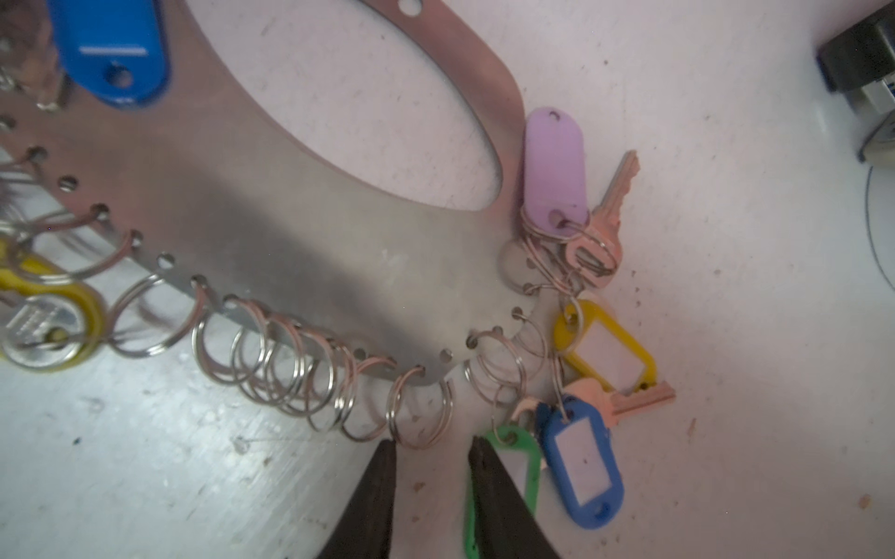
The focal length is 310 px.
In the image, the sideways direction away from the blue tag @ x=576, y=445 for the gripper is left.
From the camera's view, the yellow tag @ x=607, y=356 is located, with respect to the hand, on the right.
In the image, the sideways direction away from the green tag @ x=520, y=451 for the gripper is left.
